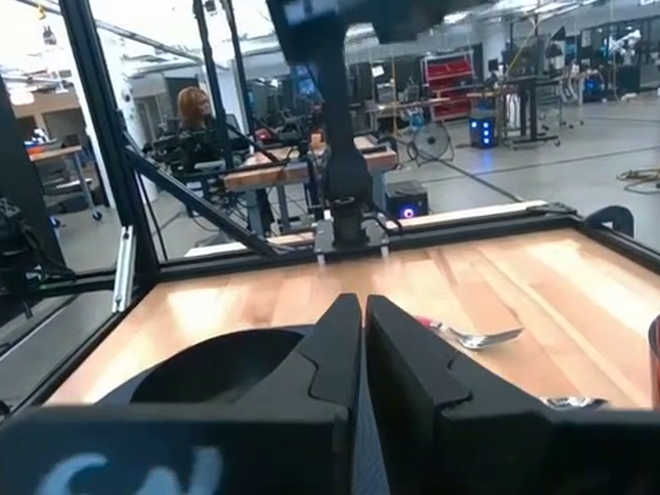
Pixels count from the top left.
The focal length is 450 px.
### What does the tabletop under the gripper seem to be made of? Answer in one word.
Wood

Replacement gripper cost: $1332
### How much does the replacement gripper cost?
It costs $1332.

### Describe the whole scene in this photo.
A dark gripper reaches over a light tabletop that holds a round black container and a shiny metal utensil. Behind the table is a large workshop-like room with desks, equipment, a fan and a person with reddish hair.

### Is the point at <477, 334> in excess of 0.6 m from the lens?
No.

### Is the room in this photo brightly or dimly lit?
The room is brightly lit.

